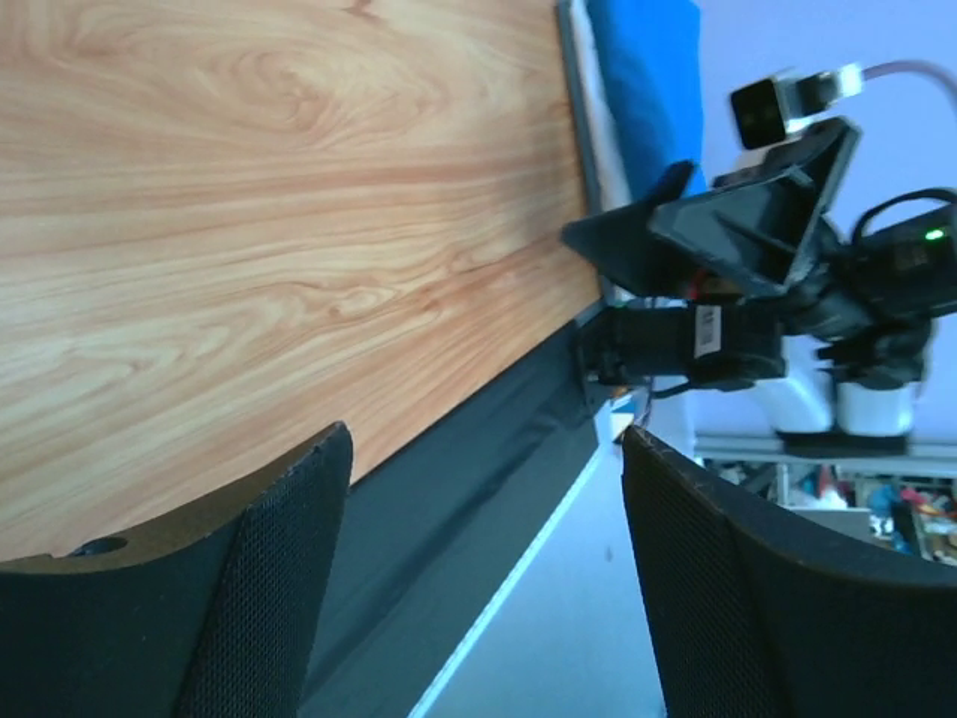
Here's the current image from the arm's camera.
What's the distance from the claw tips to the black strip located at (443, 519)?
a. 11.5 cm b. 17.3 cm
b
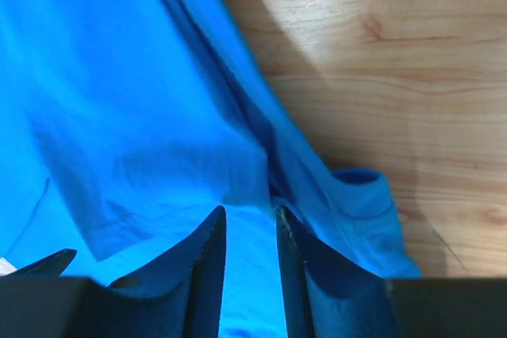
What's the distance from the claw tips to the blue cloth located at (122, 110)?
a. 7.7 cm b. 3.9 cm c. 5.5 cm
a
